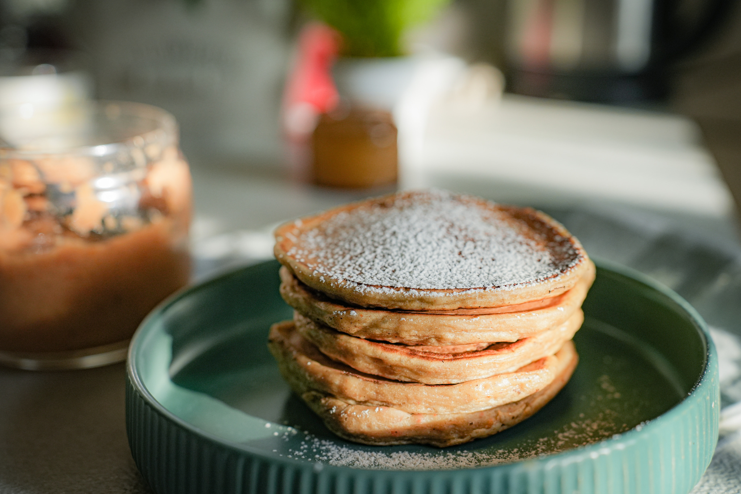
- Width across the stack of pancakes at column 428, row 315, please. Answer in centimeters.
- Around 10.1 cm, I'd say.
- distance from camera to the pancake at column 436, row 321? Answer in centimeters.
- Roughly 31.6 cm from the viewpoint.
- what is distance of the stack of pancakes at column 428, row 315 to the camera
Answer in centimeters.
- The depth is 31.8 cm.
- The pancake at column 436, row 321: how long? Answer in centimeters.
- Maybe 9.2 cm.
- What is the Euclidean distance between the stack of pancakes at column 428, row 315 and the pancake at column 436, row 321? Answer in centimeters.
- That's roughly 0.3 cm.
